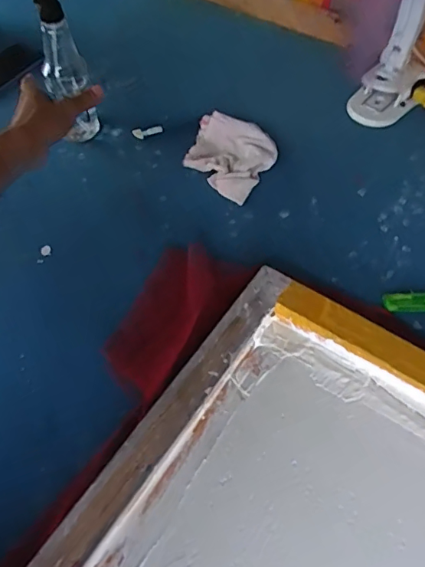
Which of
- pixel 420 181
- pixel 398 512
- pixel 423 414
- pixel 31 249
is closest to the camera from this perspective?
pixel 398 512

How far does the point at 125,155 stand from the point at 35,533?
54.3 cm

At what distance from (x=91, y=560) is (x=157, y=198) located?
47.2 centimetres

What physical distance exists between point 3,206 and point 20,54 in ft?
1.266

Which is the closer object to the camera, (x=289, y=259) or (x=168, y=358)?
(x=168, y=358)

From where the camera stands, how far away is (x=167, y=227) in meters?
0.691

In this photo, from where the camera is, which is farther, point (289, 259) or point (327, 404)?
point (289, 259)

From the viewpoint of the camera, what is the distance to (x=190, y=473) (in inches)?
19.48

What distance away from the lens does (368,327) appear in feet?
1.861

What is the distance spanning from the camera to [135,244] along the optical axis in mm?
681

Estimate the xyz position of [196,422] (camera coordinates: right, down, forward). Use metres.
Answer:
(-0.019, 0.152, 0.526)

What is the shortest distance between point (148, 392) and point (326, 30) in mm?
902

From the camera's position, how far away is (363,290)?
639 millimetres

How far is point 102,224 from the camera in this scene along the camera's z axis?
68.8cm

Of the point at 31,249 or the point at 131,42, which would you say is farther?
the point at 131,42

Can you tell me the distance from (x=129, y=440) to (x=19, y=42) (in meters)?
0.771

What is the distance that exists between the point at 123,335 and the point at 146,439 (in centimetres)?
13.1

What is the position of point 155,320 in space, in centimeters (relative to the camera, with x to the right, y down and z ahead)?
(-6.8, 4.5, 57.1)

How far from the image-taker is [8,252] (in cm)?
62.7

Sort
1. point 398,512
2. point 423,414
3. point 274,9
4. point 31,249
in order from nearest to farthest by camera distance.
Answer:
point 398,512, point 423,414, point 31,249, point 274,9

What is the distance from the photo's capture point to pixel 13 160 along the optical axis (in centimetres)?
51.3

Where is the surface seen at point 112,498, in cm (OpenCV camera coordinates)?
(-9.6, 20.4, 45.0)

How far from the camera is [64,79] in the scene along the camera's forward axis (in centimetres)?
72.8
